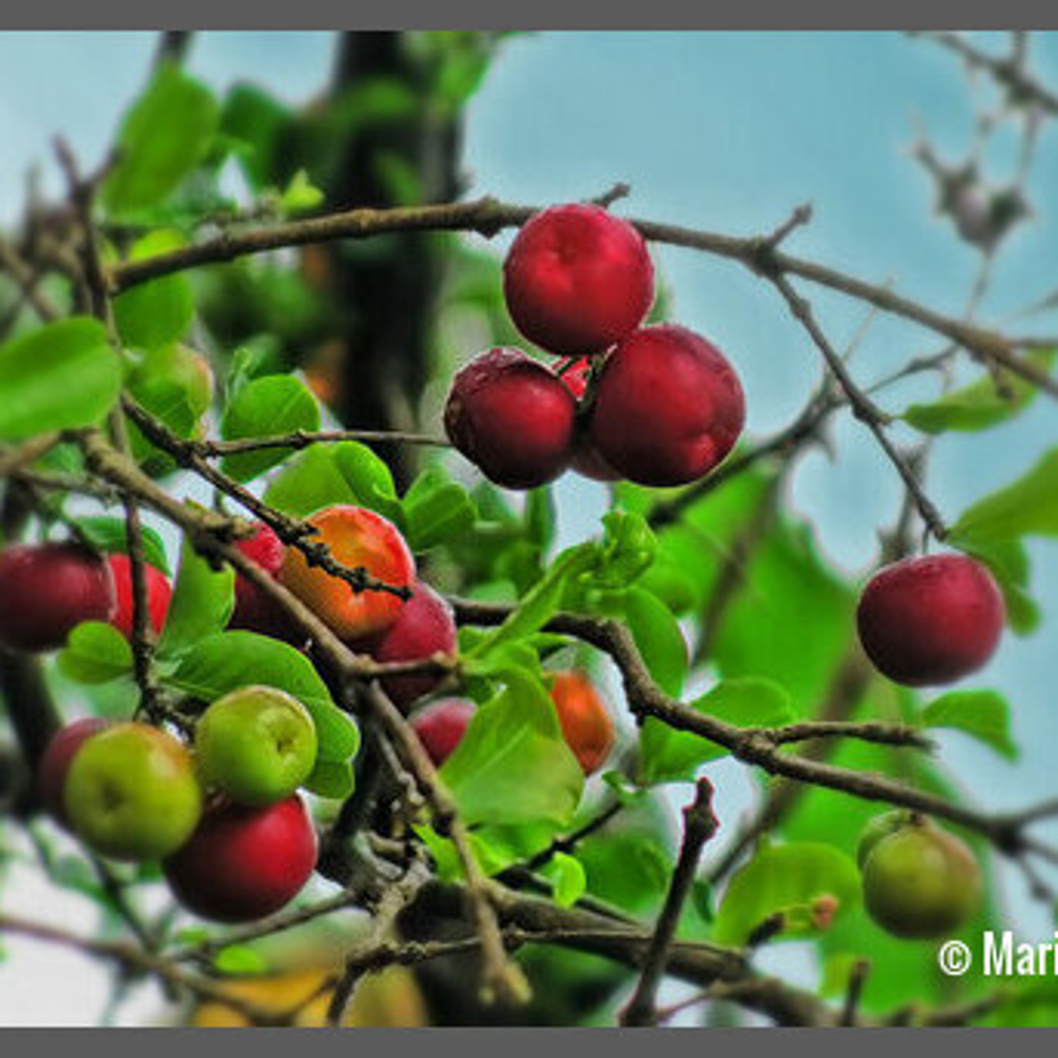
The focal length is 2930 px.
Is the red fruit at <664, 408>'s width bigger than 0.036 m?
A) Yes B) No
B

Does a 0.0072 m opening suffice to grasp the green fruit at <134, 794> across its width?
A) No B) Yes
A

